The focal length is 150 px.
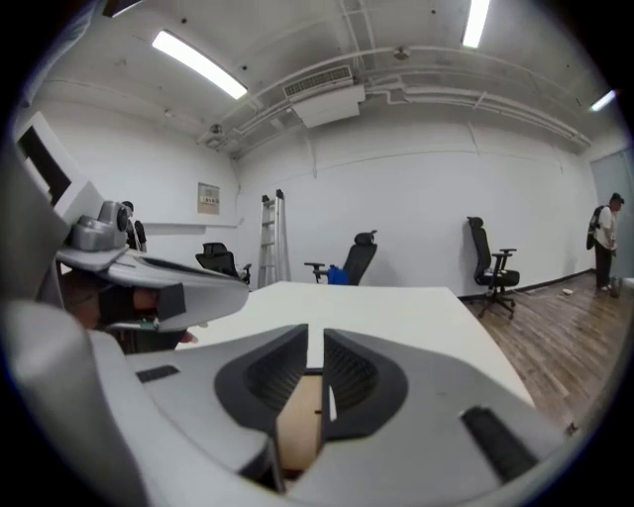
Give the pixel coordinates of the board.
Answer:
(297, 426)

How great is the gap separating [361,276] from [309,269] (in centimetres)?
123.8

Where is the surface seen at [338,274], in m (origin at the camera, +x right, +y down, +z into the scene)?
(0.181, 0.197, 1.198)

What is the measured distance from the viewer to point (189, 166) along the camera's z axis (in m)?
1.983

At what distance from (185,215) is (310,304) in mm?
2771

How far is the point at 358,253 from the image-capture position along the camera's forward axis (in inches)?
65.83

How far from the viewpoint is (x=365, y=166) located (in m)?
2.081

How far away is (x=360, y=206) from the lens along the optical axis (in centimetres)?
215.9

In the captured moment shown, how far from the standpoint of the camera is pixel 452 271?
168.7 cm

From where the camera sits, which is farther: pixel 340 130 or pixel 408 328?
pixel 340 130

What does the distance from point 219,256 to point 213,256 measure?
0.262 ft

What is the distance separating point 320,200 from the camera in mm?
2386

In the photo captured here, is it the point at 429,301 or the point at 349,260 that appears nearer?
the point at 429,301

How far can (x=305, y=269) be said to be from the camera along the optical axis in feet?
8.359

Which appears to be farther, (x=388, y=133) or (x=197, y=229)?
(x=197, y=229)

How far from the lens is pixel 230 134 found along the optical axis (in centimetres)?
215.8

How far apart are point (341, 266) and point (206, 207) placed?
2689 mm

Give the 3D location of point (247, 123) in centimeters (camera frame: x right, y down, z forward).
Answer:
(-123.1, -228.3, 203.4)
